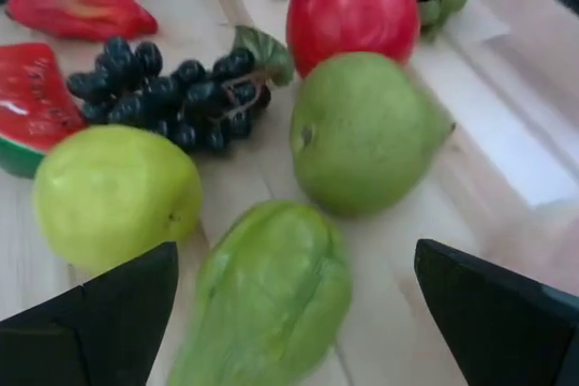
**Question:** After rotating the image 180 degrees, would the red fruit @ <333, 27> be shown higher than the yellow-green fruit @ <117, 189>?
**Answer:** No.

**Question:** Suppose the photo fades out column by column, beginning on the left. Is the yellow-green fruit @ <117, 189> gone before the middle of the picture?
**Answer:** Yes.

**Question:** Does the left half of the photo contain more or less of the yellow-green fruit @ <117, 189> than the right half?
**Answer:** More.

**Question:** Viewed upside down, would the red fruit @ <333, 27> look higher in the photo than the yellow-green fruit @ <117, 189>?
**Answer:** No.

